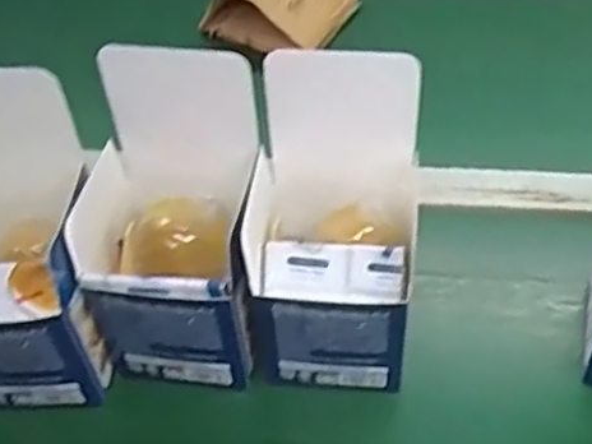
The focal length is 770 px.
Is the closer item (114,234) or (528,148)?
(114,234)

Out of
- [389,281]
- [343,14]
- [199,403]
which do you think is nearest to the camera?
[389,281]

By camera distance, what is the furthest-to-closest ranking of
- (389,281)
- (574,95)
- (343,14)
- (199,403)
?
(574,95) → (343,14) → (199,403) → (389,281)

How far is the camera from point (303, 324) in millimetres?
415

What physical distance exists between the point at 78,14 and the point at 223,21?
0.690 ft

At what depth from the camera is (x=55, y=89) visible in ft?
1.29

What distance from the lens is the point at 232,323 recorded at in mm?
423

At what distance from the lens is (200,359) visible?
17.73 inches

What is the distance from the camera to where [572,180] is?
0.56 m

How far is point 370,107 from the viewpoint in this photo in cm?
40.5

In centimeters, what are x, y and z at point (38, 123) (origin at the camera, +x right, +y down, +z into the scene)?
(-13.1, -5.1, 40.1)

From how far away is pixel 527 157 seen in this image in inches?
34.15

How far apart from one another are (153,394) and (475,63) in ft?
1.72

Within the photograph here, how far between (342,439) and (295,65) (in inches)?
9.11

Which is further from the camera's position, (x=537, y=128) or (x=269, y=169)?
(x=537, y=128)

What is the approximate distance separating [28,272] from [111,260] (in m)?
0.04

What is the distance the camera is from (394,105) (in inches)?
15.84

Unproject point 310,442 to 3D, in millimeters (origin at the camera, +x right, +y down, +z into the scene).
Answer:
(9, 135, 474)

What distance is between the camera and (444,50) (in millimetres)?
797

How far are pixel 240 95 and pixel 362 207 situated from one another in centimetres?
9.2

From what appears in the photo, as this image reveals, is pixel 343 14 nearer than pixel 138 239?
No

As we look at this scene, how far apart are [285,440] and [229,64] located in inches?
9.02

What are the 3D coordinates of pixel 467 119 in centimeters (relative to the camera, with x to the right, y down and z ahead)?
(19.1, -11.4, 84.4)
